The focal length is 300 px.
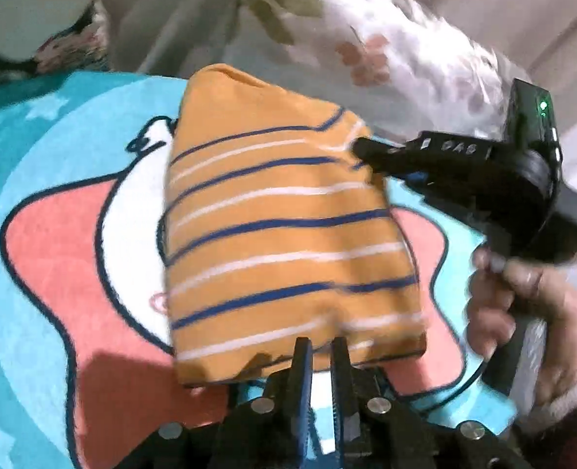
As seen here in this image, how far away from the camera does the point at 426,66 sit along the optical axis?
0.321 metres

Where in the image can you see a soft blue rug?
(9, 231)

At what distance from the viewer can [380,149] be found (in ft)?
0.635

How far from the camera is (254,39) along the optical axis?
11.83 inches

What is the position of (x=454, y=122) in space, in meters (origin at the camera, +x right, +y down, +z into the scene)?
(0.260, -0.189, 0.410)

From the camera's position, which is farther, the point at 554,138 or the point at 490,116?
the point at 490,116

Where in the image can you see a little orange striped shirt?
(277, 242)

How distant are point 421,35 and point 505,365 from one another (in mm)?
376

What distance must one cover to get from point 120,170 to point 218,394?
21.6 cm

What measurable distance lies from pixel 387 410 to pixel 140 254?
0.221 metres

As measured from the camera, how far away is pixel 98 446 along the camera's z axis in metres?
0.146

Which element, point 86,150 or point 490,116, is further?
point 490,116

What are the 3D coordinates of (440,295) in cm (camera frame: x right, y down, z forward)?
(20.1, 7.8, 35.7)

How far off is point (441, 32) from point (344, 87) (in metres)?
0.165

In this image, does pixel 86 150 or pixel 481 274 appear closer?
pixel 481 274

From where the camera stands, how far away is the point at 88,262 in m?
0.206

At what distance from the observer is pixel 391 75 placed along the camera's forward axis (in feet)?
1.080

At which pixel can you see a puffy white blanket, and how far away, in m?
(376,36), 0.287 m

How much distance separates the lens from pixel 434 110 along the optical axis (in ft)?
1.264

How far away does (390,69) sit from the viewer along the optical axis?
32.2cm
